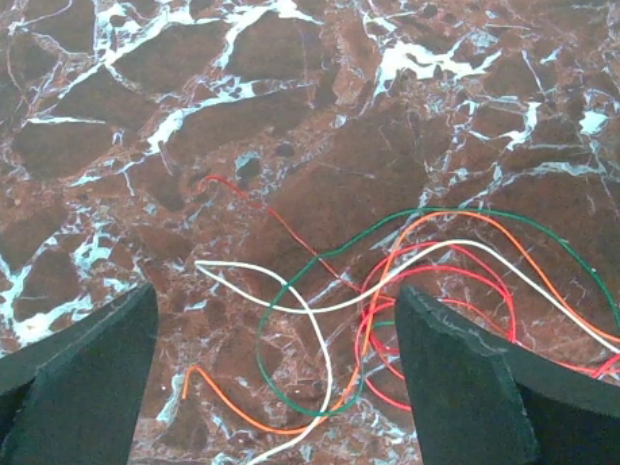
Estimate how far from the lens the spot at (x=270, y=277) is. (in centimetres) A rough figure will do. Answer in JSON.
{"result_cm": 32}
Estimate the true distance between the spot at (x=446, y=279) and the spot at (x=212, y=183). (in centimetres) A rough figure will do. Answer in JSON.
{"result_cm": 16}
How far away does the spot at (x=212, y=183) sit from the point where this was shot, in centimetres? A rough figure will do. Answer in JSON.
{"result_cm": 35}
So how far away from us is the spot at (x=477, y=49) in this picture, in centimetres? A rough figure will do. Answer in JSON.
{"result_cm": 38}
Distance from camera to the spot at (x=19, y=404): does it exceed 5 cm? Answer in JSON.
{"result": true}
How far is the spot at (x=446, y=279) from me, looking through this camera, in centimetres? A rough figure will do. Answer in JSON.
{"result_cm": 32}
